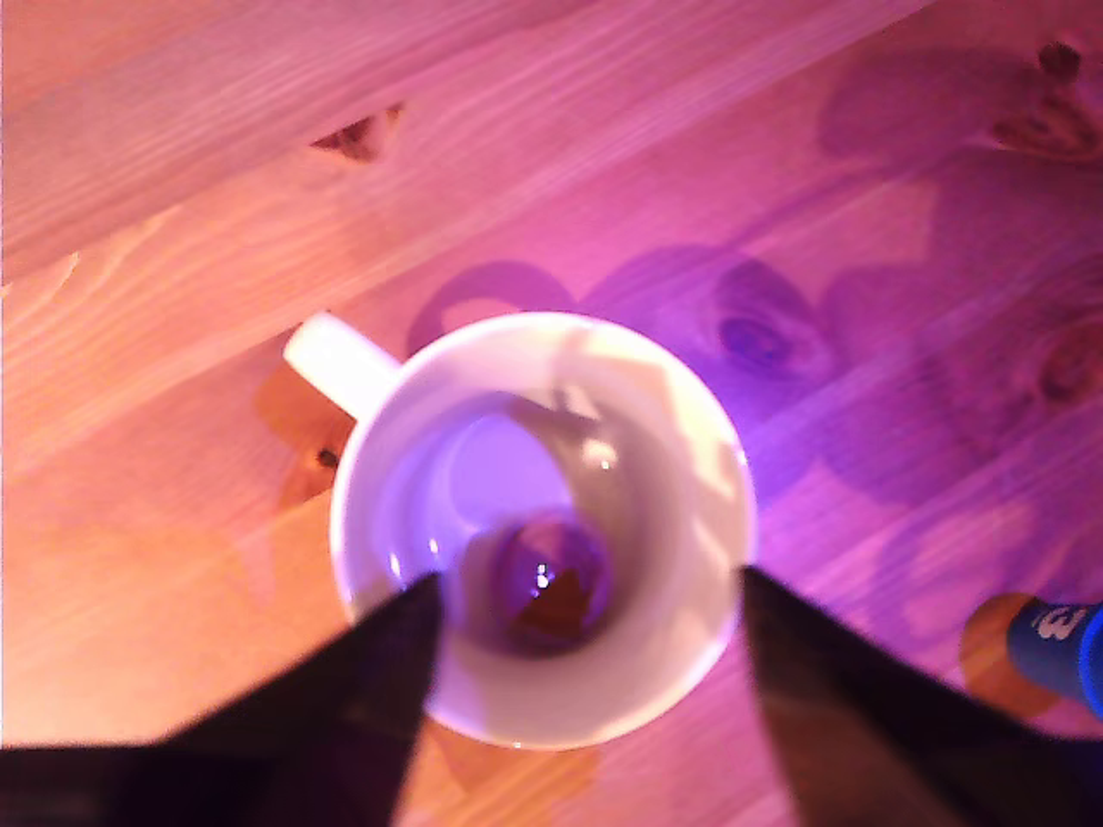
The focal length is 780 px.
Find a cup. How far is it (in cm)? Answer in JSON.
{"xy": [523, 414], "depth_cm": 21.6}
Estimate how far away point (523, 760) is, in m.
0.219
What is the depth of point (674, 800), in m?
0.223
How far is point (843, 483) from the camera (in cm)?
24.0
